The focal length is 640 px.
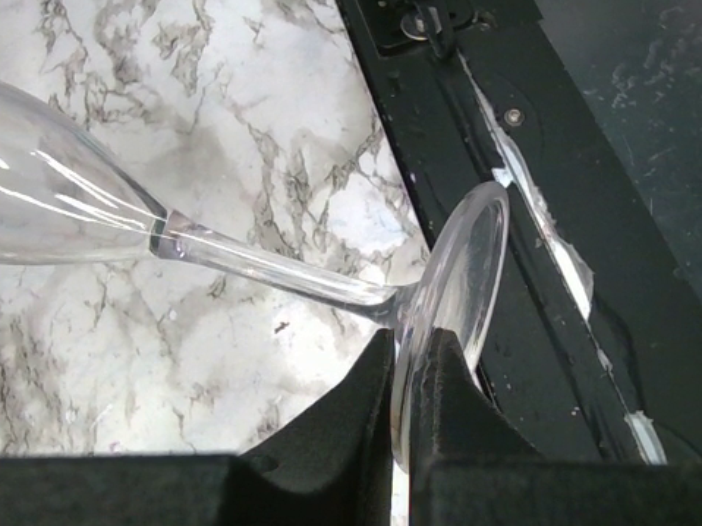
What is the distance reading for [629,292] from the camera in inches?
13.02

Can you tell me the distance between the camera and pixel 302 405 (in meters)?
0.344

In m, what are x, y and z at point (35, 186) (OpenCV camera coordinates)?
(-0.080, -0.020, 0.175)

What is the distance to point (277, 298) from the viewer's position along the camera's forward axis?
373 mm

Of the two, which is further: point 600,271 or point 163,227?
point 600,271

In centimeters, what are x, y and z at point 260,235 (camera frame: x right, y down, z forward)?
(-5.3, -1.7, 39.3)

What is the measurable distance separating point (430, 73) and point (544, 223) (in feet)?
0.437

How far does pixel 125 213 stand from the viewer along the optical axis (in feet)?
0.565

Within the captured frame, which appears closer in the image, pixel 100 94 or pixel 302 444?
pixel 302 444

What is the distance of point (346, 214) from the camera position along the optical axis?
38.7 centimetres

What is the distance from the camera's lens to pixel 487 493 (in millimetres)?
32

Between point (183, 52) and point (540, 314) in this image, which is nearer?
point (540, 314)

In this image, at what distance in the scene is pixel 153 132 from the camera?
441 millimetres

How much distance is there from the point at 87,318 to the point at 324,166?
0.541 feet

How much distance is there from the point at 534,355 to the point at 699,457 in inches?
3.75

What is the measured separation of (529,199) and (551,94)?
0.079 m

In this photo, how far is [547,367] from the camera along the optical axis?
32.4 cm

